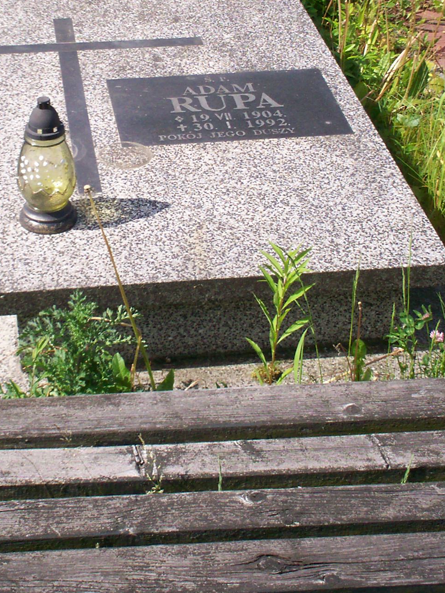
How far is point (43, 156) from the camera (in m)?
2.16
